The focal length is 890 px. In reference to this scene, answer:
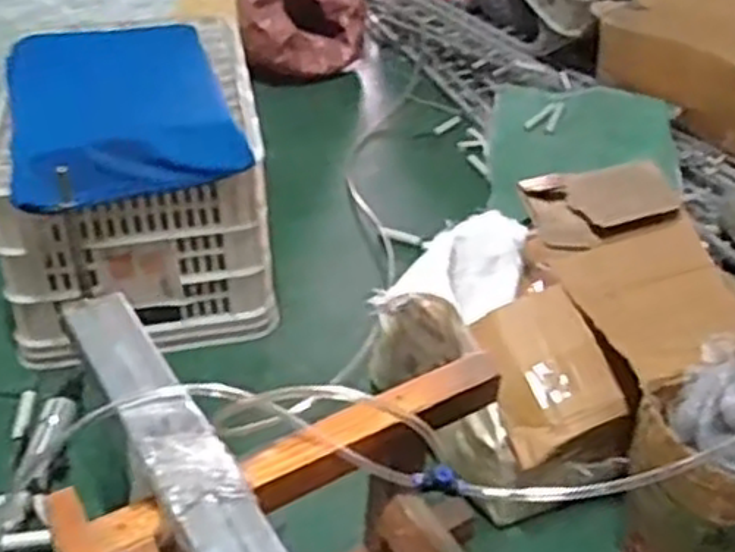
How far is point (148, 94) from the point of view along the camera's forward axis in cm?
121.1

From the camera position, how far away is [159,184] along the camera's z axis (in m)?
1.104

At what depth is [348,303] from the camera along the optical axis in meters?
1.390

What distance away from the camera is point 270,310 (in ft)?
4.281

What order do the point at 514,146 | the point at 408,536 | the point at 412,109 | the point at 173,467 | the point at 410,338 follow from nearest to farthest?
the point at 173,467 < the point at 408,536 < the point at 410,338 < the point at 514,146 < the point at 412,109

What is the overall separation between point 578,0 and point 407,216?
0.587 m

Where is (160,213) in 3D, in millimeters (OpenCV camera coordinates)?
(-265, -82, 1154)

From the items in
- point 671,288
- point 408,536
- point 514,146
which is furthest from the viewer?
point 514,146

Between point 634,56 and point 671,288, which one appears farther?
point 634,56

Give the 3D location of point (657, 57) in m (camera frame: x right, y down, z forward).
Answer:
(0.540, -0.404, 1.593)

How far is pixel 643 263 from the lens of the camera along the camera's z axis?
103.7cm

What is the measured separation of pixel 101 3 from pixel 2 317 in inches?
45.75

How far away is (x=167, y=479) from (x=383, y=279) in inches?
28.25

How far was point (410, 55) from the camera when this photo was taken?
199.4cm

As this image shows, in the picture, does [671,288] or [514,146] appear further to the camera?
[514,146]

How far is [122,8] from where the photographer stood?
2141 mm

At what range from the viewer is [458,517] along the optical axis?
1.030m

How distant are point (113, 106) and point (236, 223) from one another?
0.226m

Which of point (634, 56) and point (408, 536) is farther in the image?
point (634, 56)

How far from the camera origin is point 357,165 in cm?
180.9

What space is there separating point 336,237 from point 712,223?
2.075 feet

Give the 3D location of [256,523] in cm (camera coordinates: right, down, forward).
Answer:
(-8.1, 18.0, 68.1)

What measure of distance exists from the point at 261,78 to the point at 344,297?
0.672 meters
